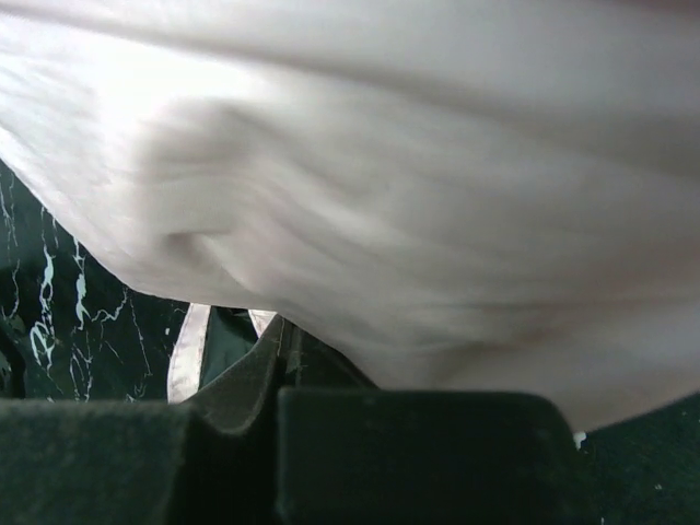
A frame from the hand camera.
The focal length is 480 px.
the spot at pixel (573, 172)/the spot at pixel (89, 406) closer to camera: spot at pixel (89, 406)
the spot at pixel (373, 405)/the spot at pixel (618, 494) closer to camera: spot at pixel (373, 405)
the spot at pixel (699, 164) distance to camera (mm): 95
